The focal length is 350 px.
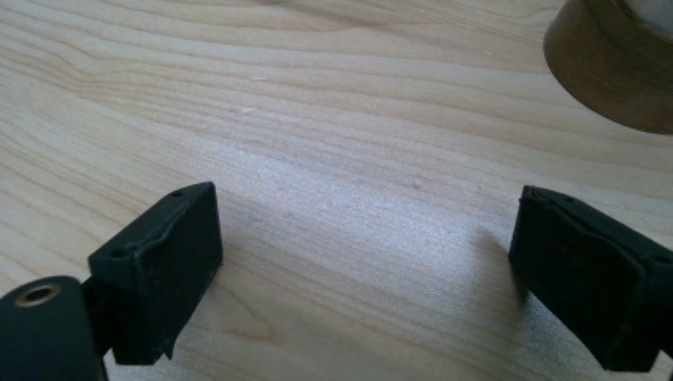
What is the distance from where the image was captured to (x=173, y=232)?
0.227 ft

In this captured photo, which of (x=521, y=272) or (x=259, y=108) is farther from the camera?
(x=259, y=108)

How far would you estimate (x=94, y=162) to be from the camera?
0.380 ft

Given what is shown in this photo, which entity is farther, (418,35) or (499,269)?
(418,35)

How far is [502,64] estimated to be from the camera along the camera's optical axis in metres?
0.134

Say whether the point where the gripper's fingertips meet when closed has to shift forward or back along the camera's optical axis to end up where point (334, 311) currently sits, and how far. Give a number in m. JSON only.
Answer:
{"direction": "back", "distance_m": 0.017}

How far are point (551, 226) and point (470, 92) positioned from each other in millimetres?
69

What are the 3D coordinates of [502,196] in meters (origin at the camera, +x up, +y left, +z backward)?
(-0.002, -0.053, -0.110)

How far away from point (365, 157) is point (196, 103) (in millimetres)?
66

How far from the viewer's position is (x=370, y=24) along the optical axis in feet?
0.472

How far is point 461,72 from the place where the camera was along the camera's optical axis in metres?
0.132

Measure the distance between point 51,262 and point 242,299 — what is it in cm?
5.9

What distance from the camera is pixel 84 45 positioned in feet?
0.459

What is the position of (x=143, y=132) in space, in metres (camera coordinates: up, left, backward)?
(0.020, 0.068, -0.121)

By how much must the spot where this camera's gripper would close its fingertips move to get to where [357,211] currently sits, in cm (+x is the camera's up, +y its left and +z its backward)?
(0.0, 0.2, 0.5)

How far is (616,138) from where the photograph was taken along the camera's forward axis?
119 mm

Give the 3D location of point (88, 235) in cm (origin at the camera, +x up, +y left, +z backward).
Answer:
(-1.4, 7.6, -10.5)

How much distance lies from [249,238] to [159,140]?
0.165 feet

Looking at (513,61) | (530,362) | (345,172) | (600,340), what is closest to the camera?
(600,340)

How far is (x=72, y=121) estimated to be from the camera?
12.3cm

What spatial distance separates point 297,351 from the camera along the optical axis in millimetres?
91

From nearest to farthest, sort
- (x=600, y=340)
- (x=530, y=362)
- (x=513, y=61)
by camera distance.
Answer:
(x=600, y=340), (x=530, y=362), (x=513, y=61)

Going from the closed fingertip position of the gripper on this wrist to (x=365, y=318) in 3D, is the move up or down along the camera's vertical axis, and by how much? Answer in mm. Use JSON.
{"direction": "down", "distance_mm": 28}

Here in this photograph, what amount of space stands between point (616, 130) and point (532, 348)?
8.4 cm

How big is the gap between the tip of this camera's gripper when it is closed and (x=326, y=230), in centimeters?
1.5

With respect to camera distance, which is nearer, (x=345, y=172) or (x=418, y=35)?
(x=345, y=172)
